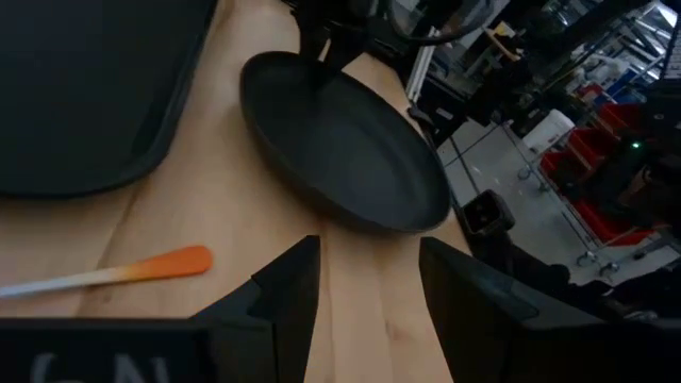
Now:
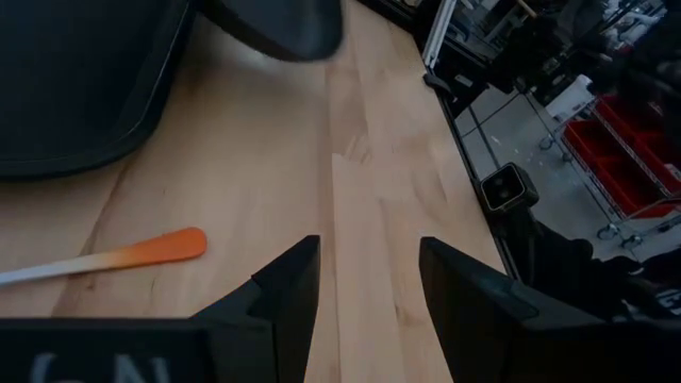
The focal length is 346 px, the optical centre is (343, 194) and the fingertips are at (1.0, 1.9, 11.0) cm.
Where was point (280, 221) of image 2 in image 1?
[277, 240]
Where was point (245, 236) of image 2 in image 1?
[245, 253]
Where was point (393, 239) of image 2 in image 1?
[381, 259]
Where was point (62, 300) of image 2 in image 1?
[79, 311]
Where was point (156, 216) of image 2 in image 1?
[166, 235]
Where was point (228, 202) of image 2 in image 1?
[230, 222]
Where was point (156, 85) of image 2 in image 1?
[168, 113]
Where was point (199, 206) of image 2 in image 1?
[203, 226]
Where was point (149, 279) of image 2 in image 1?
[159, 292]
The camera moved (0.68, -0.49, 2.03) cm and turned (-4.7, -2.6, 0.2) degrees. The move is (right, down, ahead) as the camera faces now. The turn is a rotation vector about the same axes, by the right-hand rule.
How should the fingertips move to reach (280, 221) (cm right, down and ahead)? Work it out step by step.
In image 1: (277, 240)
Lens distortion: small
With the camera's turn undone = (277, 240) rotated by (4.7, 2.6, -0.2) degrees = (294, 211)
Disparity in x = 294 - 280 = 14 px
Pixels from centre = 294 - 343 = -49 px
Depth = (focal length · move right - pixels from centre · move ahead) / disparity = (346 · 0.68 - (-49) · 2.03) / 14 = (235.28 - (-99.47)) / 14 = 334.75 / 14 = 23.9 cm
Right of the camera = (x - centre x) · depth / focal length = (280 - 343) · 23.9 / 346 = -4.4 cm
Down from the camera = (y - centre y) · depth / focal length = (221 - 194) · 23.9 / 346 = 1.9 cm
Offset = (right, down, depth) - fingertips = (-4.4, 1.9, 23.9) - (1.0, 1.9, 11.0) = (-5.4, 0.0, 12.9) cm
Between the fingers? no
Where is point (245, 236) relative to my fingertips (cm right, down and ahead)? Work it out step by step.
In image 1: (245, 253)
Lens distortion: small
With the camera's turn undone = (245, 253) rotated by (4.7, 2.6, -0.2) degrees = (263, 224)
Disparity in x = 263 - 245 = 18 px
Pixels from centre = 263 - 343 = -80 px
Depth = (focal length · move right - pixels from centre · move ahead) / disparity = (346 · 0.68 - (-80) · 2.03) / 18 = (235.28 - (-162.4)) / 18 = 397.68 / 18 = 22.1 cm
Right of the camera = (x - centre x) · depth / focal length = (245 - 343) · 22.1 / 346 = -6.3 cm
Down from the camera = (y - centre y) · depth / focal length = (236 - 194) · 22.1 / 346 = 2.7 cm
Offset = (right, down, depth) - fingertips = (-6.3, 2.7, 22.1) - (1.0, 1.9, 11.0) = (-7.3, 0.8, 11.1) cm
Between the fingers? no
